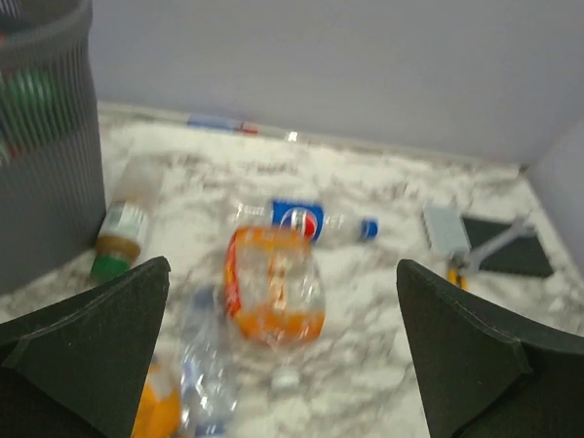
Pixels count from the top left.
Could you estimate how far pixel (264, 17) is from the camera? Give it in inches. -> 21.3 inches
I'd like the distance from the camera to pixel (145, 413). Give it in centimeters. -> 35.1 centimeters
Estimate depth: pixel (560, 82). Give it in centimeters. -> 66.8 centimeters
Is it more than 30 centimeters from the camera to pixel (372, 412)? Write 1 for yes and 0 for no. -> 1
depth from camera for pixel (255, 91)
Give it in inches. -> 25.4 inches
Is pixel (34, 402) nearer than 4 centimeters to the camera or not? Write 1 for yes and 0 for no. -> 0
